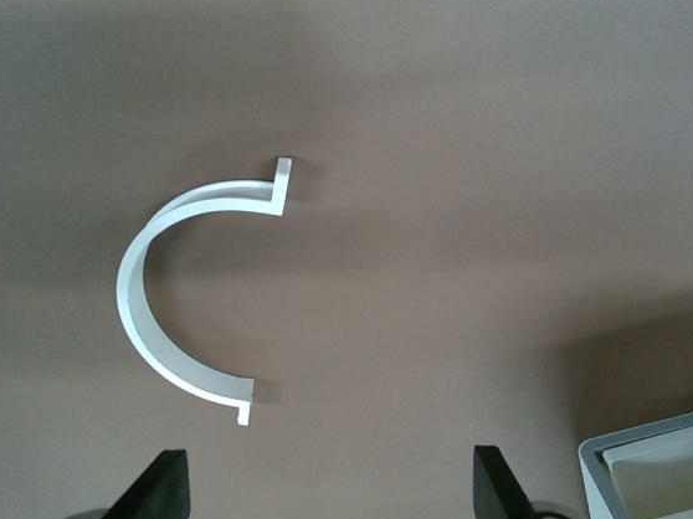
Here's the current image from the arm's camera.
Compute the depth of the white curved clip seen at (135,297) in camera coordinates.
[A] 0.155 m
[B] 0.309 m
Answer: [B]
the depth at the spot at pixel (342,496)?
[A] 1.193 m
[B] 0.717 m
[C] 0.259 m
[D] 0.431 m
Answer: [D]
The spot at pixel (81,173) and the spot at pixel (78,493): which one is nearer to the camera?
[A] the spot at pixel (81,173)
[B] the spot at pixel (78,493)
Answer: [A]
